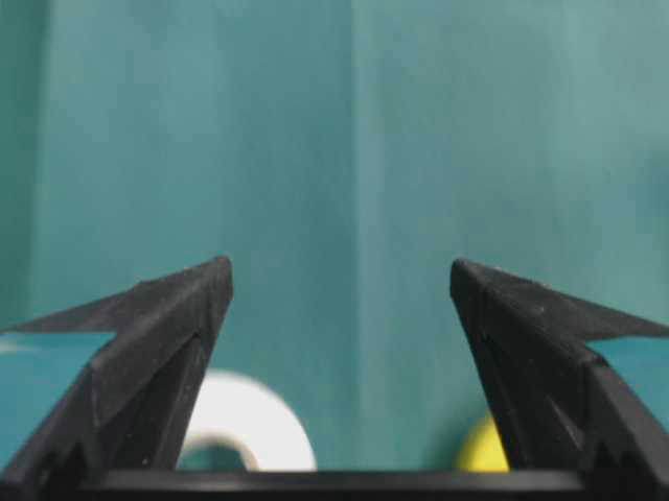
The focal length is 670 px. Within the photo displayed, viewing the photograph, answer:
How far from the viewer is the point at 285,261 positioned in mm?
278

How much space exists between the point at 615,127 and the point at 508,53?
2.46 inches

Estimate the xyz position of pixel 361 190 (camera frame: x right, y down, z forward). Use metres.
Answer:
(0.017, -0.024, 0.292)

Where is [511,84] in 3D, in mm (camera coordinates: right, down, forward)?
(91, -78, 319)

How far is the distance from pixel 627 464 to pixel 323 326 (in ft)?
0.641

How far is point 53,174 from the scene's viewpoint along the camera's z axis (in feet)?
0.906

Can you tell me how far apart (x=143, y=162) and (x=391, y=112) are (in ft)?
0.372

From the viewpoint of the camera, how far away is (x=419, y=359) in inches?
10.78

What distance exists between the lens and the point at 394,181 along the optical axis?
0.296 m

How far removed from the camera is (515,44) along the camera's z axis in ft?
1.072

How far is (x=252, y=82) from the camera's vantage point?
0.301 metres

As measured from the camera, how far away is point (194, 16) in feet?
1.012

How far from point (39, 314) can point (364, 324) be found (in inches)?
5.08

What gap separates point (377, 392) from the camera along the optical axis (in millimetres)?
267

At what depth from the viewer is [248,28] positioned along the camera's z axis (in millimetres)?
310

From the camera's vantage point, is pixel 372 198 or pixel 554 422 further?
pixel 372 198

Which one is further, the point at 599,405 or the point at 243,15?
the point at 243,15

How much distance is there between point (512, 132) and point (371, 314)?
0.112 meters

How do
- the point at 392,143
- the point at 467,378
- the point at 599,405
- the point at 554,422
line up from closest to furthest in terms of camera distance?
the point at 599,405
the point at 554,422
the point at 467,378
the point at 392,143

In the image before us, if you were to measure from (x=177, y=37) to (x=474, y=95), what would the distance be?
141 mm

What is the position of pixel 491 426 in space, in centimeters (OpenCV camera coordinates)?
(6.4, 6.9, 25.3)

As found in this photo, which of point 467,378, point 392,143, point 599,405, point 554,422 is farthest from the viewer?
point 392,143
